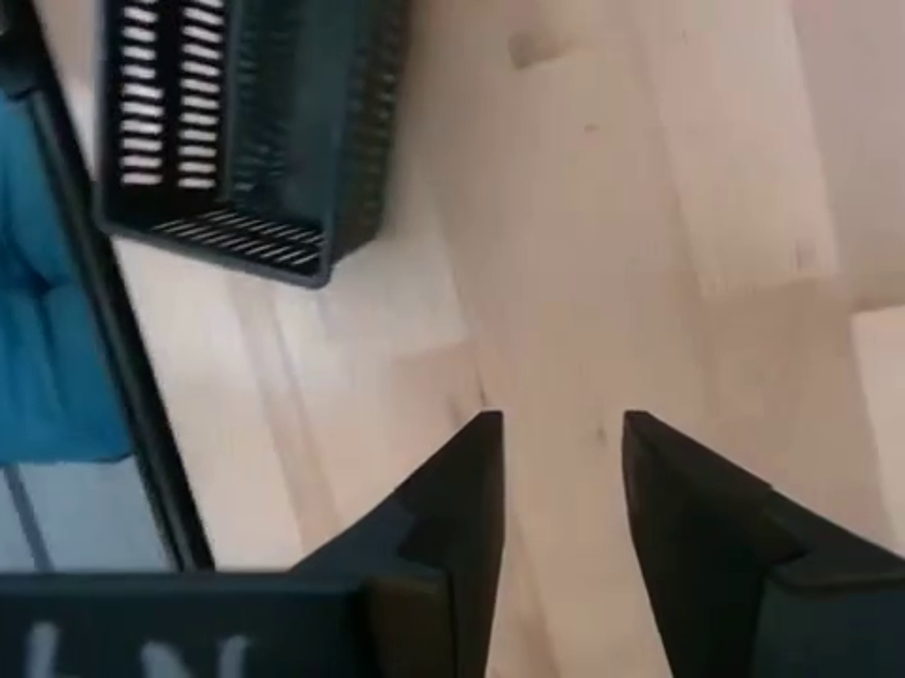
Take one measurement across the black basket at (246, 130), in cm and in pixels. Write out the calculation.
Real size ≈ 11.8 cm
Opposite edges: (101, 138), (394, 144)
Apparent size = √((394 - 101)² + (144 - 138)²) = 293 px
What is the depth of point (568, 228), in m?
0.23
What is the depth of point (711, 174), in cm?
21.4
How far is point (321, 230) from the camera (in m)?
0.27
